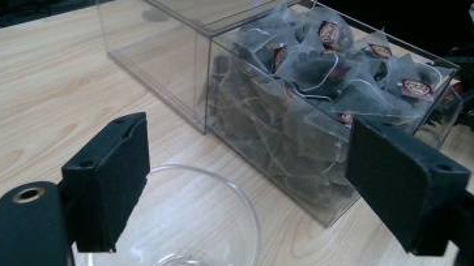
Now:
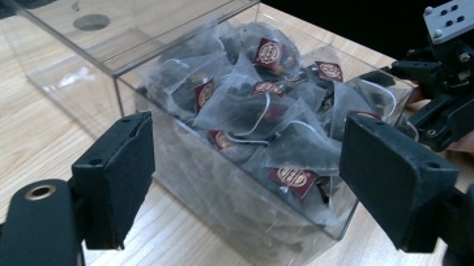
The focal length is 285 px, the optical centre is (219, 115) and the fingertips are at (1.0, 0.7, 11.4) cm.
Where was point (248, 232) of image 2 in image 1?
[307, 177]
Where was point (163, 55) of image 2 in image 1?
[242, 28]
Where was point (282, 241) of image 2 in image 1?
[337, 184]
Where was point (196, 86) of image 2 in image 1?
[275, 48]
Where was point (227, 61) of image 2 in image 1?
[294, 38]
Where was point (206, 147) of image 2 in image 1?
[284, 94]
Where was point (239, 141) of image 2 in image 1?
[306, 96]
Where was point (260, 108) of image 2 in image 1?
[328, 66]
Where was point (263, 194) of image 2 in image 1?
[331, 129]
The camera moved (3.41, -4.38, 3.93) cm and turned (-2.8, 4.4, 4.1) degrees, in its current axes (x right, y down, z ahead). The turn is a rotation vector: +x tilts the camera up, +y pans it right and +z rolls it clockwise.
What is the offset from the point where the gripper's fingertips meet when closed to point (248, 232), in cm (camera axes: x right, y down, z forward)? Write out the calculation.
Match in image 1: (307, 177)
Lens distortion: small
With the camera's turn undone = (307, 177) rotated by (2.8, -4.4, -4.1) degrees = (286, 156)
Shift in y = 156 - 232 = -76 px
Pixels from centre = 156 - 115 = 41 px
Depth = (focal length * move down - pixels from centre * move ahead) / shift = (285 * (-4.38) - 41 * 3.93) / (-76) = (-1248.3 - 161.13) / (-76) = -1409.43 / (-76) = 18.5 cm
Right of the camera: about 1.9 cm
Down from the camera: about 7.8 cm
From the fingertips = (right, down, depth) - fingertips = (1.9, 7.8, 18.5) - (1.0, 0.7, 11.4) = (0.9, 7.1, 7.1) cm
Is that point where the fingertips would close? no
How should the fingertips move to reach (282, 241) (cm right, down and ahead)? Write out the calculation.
Match in image 1: (337, 184)
Lens distortion: small
With the camera's turn undone = (337, 184) rotated by (2.8, -4.4, -4.1) degrees = (315, 160)
Shift in y = 160 - 241 = -81 px
Pixels from centre = 160 - 115 = 45 px
Depth = (focal length * move down - pixels from centre * move ahead) / shift = (285 * (-4.38) - 45 * 3.93) / (-81) = (-1248.3 - 176.85) / (-81) = -1425.15 / (-81) = 17.6 cm
Right of the camera: about 4.0 cm
Down from the camera: about 8.0 cm
From the fingertips = (right, down, depth) - fingertips = (4.0, 8.0, 17.6) - (1.0, 0.7, 11.4) = (3.0, 7.3, 6.2) cm
Is that point where the fingertips would close? no
